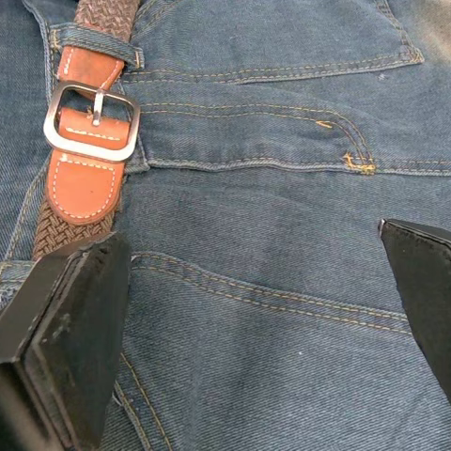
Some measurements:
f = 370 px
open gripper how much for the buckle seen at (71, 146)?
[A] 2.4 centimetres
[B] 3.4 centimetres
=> [B] 3.4 centimetres
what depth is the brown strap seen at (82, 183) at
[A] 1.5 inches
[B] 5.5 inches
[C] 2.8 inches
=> [B] 5.5 inches
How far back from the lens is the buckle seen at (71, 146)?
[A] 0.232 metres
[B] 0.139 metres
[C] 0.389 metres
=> [B] 0.139 metres
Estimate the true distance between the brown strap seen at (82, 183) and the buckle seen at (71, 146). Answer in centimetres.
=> 1.5 centimetres
